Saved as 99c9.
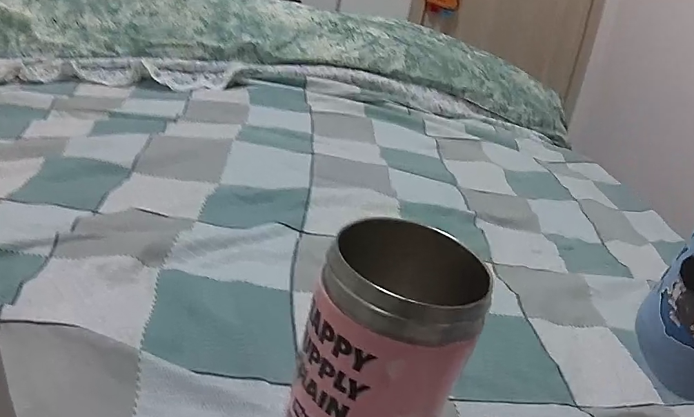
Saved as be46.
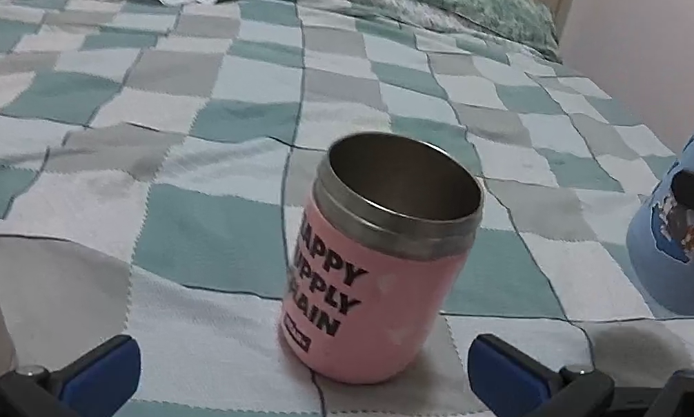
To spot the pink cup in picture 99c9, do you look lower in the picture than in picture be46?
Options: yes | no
yes
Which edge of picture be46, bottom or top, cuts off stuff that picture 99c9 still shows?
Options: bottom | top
top
